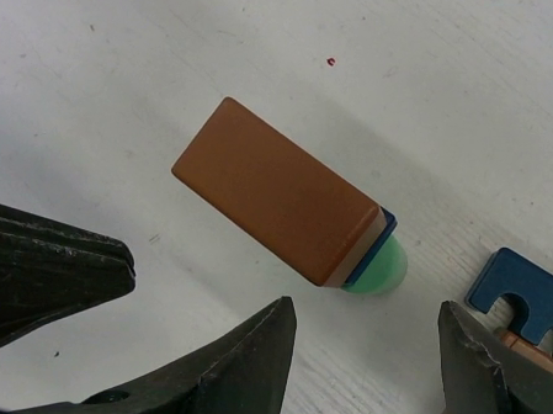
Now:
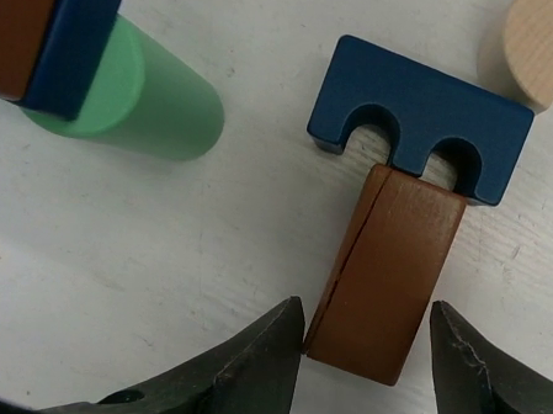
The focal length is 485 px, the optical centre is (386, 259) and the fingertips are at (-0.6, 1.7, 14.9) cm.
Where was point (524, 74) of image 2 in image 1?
out of view
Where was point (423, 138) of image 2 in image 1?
[543, 321]
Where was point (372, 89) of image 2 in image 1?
[515, 284]
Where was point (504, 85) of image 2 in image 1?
out of view
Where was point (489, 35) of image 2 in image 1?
out of view
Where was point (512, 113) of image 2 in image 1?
out of view
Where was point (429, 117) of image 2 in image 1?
[549, 309]
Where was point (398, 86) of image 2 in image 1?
[533, 286]
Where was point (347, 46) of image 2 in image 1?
[504, 254]
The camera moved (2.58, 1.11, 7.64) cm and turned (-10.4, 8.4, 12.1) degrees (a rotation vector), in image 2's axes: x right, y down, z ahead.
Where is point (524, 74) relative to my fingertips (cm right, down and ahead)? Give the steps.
Match in image 1: out of view, so can't triangulate
Estimated depth ≈ 13.6 cm
Right of the camera = (x - centre x) · depth / focal length = (524 - 386) · 13.6 / 485 = 3.9 cm
Down from the camera = (y - centre y) · depth / focal length = (74 - 259) · 13.6 / 485 = -5.2 cm
From the fingertips = (right, down, depth) - fingertips = (3.9, -5.2, 13.6) - (-0.6, 1.7, 14.9) = (4.5, -6.9, -1.3) cm
Is that point where the fingertips would close? no
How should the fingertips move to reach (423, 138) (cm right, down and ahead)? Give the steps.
Match in image 1: (543, 321)
Lens distortion: small
With the camera's turn undone = (543, 321) rotated by (10.4, -8.4, -12.1) degrees = (468, 207)
Shift in y = 207 - 138 = 69 px
Pixels from centre = 207 - 259 = -52 px
Depth = (focal length · move down - pixels from centre · move ahead) / shift = (485 · 1.11 - (-52) · 7.64) / 69 = (538.35 - (-397.28)) / 69 = 935.63 / 69 = 13.6 cm
Right of the camera = (x - centre x) · depth / focal length = (423 - 386) · 13.6 / 485 = 1.0 cm
Down from the camera = (y - centre y) · depth / focal length = (138 - 259) · 13.6 / 485 = -3.4 cm
From the fingertips = (right, down, depth) - fingertips = (1.0, -3.4, 13.6) - (-0.6, 1.7, 14.9) = (1.6, -5.1, -1.3) cm
Is that point where the fingertips would close? no
